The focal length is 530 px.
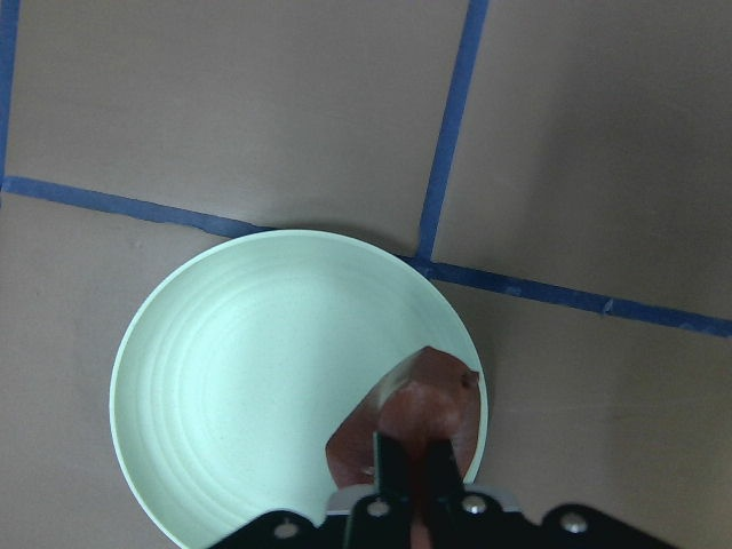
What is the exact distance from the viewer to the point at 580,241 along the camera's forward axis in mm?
291

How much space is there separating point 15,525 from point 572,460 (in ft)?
1.109

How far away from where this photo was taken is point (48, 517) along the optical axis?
32.1 cm

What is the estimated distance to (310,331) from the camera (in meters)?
0.296

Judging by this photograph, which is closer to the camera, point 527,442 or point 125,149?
point 125,149

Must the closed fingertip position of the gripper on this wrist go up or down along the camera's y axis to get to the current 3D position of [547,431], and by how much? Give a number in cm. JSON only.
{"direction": "down", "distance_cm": 3.2}

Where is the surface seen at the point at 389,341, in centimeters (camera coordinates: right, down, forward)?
(1.1, 3.6, 29.5)

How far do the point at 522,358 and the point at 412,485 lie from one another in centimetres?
17.2

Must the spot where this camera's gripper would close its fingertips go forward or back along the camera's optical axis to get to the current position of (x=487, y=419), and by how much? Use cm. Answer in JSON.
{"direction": "forward", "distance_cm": 12.6}

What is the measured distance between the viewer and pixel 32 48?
0.280 meters

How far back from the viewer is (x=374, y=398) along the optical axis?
0.542 ft

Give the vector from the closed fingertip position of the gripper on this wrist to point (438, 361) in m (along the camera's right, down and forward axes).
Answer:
(0.010, -0.030, 0.008)

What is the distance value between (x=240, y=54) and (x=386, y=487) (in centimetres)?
23.8

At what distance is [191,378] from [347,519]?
20.7 centimetres

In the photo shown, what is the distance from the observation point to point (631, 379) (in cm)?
30.2

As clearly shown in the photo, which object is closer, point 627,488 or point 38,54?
point 38,54

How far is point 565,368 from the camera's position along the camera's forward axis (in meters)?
0.301

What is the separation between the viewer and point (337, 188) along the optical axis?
0.288 m

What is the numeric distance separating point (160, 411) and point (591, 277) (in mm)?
252

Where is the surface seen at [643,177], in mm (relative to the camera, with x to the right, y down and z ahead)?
(148, -53, 285)

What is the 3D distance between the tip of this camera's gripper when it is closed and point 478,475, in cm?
17.0

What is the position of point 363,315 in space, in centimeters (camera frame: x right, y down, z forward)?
(-0.3, 2.1, 29.4)

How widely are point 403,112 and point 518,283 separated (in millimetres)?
112

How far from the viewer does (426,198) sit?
0.288 meters
